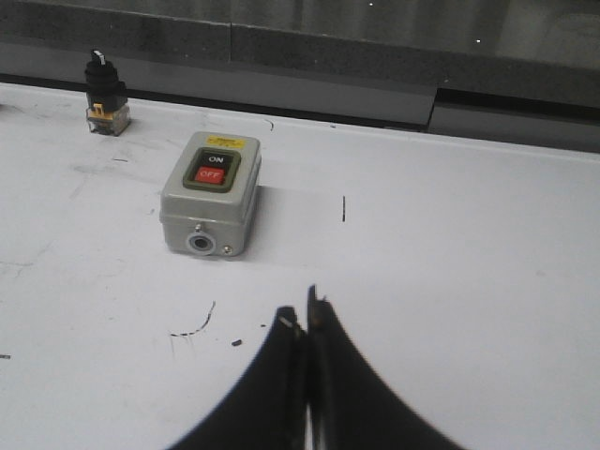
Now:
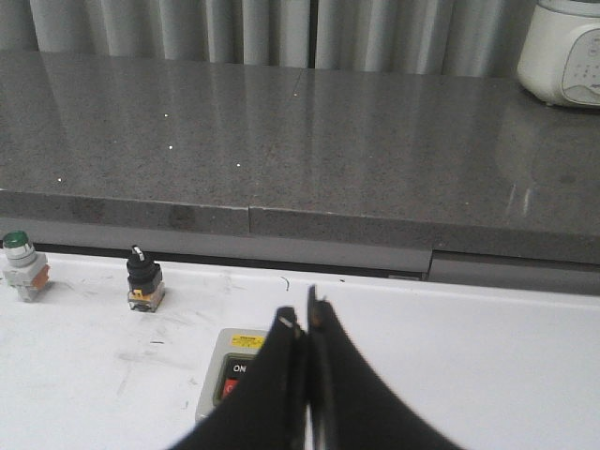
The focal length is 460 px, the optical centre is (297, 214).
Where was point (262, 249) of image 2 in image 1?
[245, 88]
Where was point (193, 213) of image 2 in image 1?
[165, 28]
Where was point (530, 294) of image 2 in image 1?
[536, 148]
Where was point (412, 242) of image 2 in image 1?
[415, 77]
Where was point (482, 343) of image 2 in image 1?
[485, 182]
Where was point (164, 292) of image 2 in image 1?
[130, 120]
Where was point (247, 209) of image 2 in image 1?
[229, 26]
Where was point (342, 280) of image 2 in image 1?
[333, 127]
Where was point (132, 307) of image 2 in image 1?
[92, 130]
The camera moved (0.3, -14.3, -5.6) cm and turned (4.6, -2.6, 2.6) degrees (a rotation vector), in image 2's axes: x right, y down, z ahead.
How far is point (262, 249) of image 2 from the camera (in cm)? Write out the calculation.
In image 1: (245, 88)
Lens distortion: small
Without the rotation = (245, 88) rotated by (-4.6, 2.6, -2.6) degrees = (262, 129)
Disparity in y = 129 - 249 = -120 px
Pixels from centre = 129 - 214 = -85 px
Depth = (focal length * move down - pixels from centre * move ahead) / disparity = (460 * (-14.3) - (-85) * (-5.6)) / (-120) = (-6578 - 476) / (-120) = -7054 / (-120) = 58.8 cm
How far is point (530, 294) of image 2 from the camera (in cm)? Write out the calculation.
In image 1: (536, 148)
Lens distortion: small
Without the rotation = (536, 148) rotated by (-4.6, 2.6, -2.6) degrees = (558, 173)
Disparity in y = 173 - 294 = -121 px
Pixels from centre = 173 - 214 = -41 px
Depth = (focal length * move down - pixels from centre * move ahead) / disparity = (460 * (-14.3) - (-41) * (-5.6)) / (-121) = (-6578 - 229.6) / (-121) = -6807.6 / (-121) = 56.3 cm
